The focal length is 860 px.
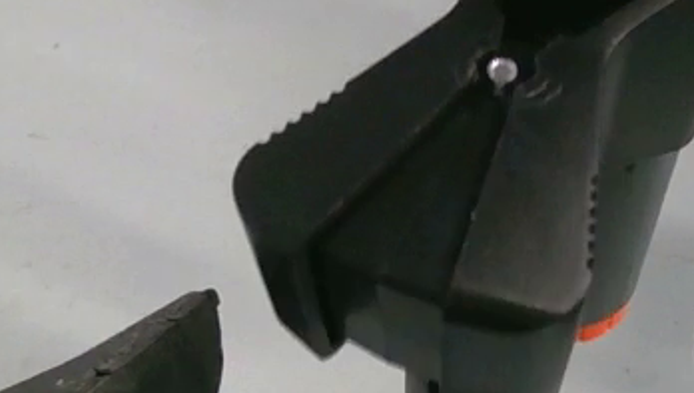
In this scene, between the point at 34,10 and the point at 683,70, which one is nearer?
the point at 683,70

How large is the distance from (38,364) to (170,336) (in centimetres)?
23.0

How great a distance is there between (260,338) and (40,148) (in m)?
0.142

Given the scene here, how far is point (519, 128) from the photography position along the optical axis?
0.090m

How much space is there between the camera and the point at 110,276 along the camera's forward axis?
1.162 ft

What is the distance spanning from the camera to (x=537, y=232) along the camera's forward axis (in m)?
0.082

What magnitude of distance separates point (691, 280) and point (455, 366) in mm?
265

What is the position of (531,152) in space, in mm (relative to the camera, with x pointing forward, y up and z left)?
(87, 5, -19)

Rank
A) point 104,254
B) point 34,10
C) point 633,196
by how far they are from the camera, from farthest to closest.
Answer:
point 34,10
point 104,254
point 633,196

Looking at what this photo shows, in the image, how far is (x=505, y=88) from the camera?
0.307 ft

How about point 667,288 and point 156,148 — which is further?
point 156,148

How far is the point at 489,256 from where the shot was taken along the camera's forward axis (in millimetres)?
81

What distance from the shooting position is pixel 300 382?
318mm

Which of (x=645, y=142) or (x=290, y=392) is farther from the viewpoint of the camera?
(x=290, y=392)

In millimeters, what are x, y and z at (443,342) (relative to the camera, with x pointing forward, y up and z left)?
(83, -14, -10)

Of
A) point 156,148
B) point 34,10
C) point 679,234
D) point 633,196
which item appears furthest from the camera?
point 34,10

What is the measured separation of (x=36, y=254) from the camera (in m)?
0.365

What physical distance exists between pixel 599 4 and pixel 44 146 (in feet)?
1.093

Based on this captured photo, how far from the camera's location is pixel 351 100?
0.096 m

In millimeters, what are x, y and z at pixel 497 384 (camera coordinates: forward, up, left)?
(86, -19, -15)

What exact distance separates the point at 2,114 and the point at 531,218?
1.224 feet

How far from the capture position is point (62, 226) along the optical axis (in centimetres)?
37.2

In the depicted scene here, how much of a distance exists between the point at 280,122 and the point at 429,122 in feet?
0.987
